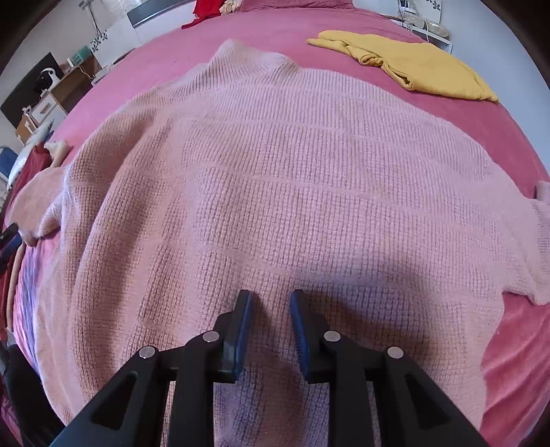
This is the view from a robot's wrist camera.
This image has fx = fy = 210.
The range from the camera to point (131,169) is 13.3 cm.
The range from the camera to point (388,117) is 13.5 cm.
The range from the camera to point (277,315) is 10.1 cm.
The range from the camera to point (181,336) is 10.1 cm.
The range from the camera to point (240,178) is 12.7 cm.
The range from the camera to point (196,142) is 14.2 cm.
